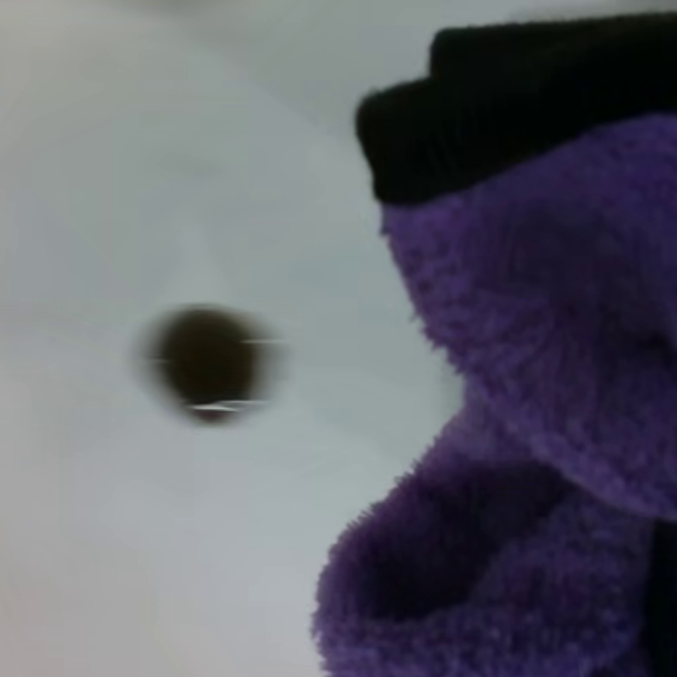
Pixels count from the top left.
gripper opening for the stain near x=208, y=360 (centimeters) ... 3
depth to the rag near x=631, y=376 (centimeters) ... 11
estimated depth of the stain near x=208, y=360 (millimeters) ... 221
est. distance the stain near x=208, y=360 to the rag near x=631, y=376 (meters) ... 0.13
